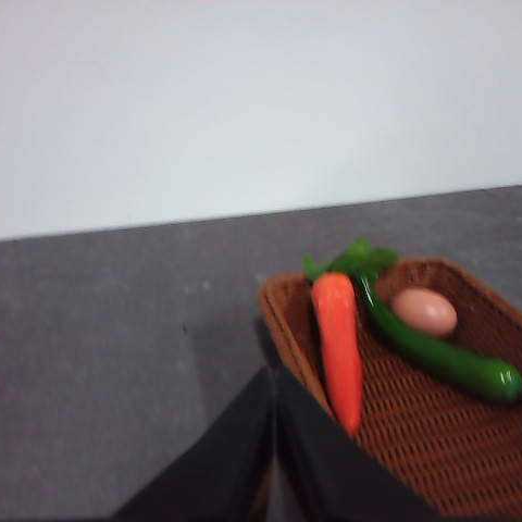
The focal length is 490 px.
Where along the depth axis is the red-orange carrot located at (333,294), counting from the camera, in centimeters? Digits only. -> 41
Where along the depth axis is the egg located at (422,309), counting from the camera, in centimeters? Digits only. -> 43
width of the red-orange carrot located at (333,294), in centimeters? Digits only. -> 3
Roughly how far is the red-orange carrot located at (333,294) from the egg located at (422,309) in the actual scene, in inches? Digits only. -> 3
